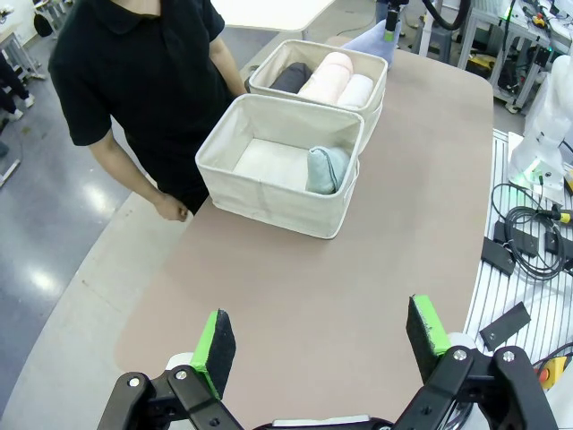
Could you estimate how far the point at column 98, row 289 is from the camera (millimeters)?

1540 mm

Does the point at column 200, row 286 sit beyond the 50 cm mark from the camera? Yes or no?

yes

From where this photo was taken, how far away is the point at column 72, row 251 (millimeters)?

1681 mm

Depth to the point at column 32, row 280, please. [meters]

1.594 m

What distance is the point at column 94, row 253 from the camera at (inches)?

65.3 in

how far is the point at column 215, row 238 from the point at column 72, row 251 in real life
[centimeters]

155.1 cm

